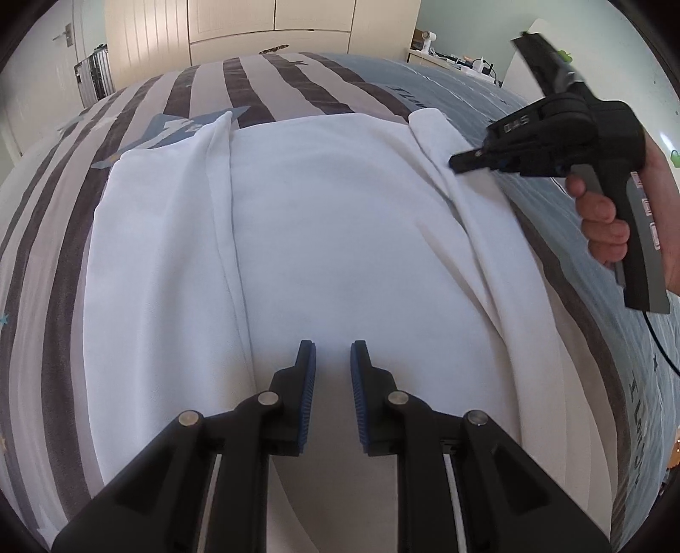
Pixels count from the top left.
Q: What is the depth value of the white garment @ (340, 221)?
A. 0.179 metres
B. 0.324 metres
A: A.
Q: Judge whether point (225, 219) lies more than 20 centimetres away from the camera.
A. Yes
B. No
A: B.
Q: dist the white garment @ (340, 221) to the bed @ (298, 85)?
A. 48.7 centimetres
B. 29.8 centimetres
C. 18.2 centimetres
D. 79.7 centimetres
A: B.
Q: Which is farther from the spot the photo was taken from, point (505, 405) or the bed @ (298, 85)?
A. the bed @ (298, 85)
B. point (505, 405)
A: A.
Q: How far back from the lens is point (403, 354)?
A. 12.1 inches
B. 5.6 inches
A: B.
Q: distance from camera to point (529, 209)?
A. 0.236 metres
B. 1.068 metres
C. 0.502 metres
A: A.
